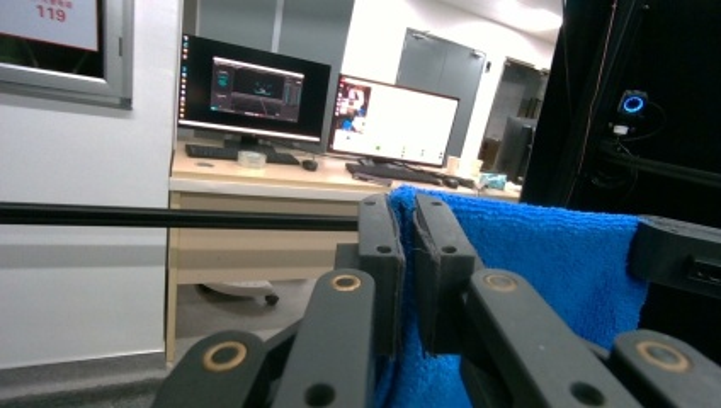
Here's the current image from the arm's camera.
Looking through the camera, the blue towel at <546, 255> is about 16.2 centimeters away.
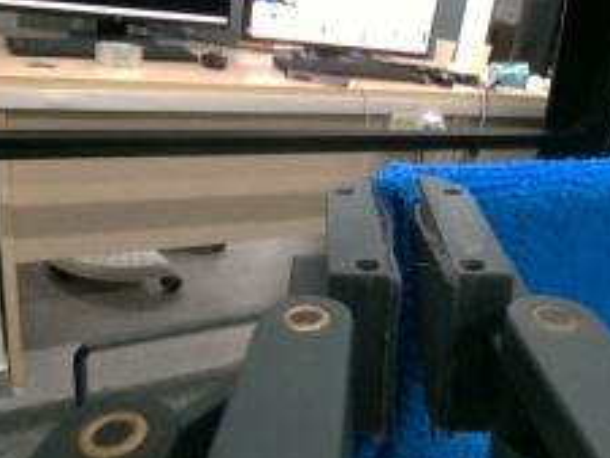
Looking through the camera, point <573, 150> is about 146.0 centimeters away.
